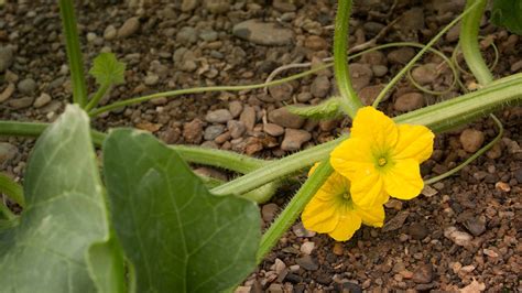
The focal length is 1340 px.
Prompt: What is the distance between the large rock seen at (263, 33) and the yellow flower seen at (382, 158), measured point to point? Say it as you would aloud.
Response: Seventeen centimetres.

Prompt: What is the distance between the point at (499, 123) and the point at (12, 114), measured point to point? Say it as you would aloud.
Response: Twenty-three centimetres.

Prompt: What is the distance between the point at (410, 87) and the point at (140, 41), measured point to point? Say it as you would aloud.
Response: Fifteen centimetres.

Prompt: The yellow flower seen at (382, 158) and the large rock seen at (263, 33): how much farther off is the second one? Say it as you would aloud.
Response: Fifteen centimetres.

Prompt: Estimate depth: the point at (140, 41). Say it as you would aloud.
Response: Sixty-eight centimetres.

